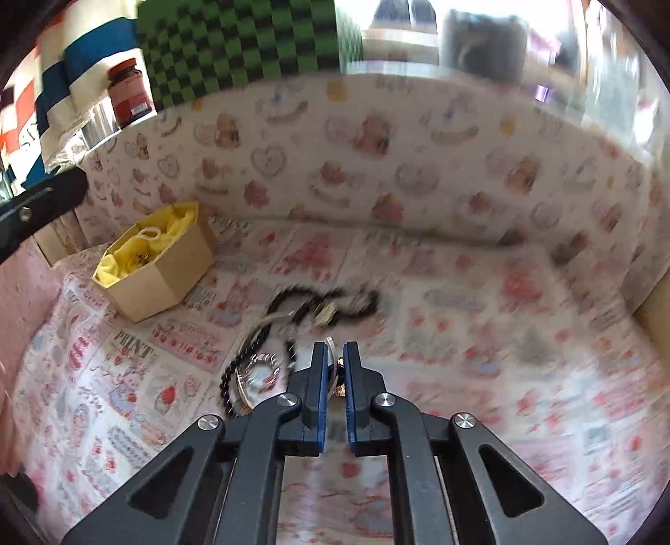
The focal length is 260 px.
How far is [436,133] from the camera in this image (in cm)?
16.2

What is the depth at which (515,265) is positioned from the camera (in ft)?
0.61

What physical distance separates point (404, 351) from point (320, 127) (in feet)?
0.58

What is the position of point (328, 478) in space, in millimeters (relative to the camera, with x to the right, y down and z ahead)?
(-3, 95, 99)

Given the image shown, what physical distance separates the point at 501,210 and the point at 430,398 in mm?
177

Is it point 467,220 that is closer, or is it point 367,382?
point 367,382

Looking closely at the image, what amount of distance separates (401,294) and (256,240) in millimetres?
145

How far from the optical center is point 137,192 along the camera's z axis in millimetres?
268

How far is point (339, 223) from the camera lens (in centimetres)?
24.8

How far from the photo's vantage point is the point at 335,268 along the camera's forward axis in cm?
20.0

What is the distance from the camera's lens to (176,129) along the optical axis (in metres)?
0.19

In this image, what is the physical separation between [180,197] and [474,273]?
32.8 cm

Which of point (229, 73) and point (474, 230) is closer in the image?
point (229, 73)

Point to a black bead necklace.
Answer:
[309,309]

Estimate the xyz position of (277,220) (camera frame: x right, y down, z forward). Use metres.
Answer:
(-0.059, -0.065, 0.259)

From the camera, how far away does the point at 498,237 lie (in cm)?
21.2

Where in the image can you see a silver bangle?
(255,378)

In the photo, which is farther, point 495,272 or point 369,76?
point 495,272

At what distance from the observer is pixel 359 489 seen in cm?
9.3
